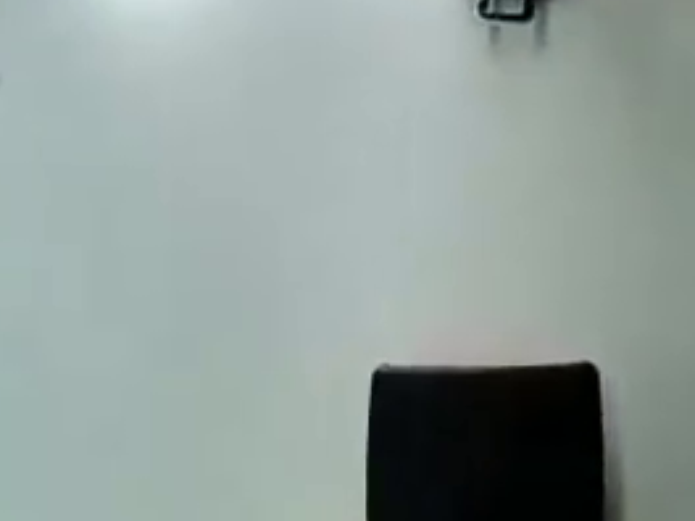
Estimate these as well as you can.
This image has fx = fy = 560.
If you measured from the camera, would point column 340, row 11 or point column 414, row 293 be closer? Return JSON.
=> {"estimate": "point column 414, row 293"}
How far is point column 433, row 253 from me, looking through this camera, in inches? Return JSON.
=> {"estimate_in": 6.3}
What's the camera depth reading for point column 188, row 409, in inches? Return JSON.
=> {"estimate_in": 6.3}
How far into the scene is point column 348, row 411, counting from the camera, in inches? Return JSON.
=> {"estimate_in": 5.8}
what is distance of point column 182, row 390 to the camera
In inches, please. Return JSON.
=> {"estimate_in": 6.5}
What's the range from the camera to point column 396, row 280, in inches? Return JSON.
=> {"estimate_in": 6.3}
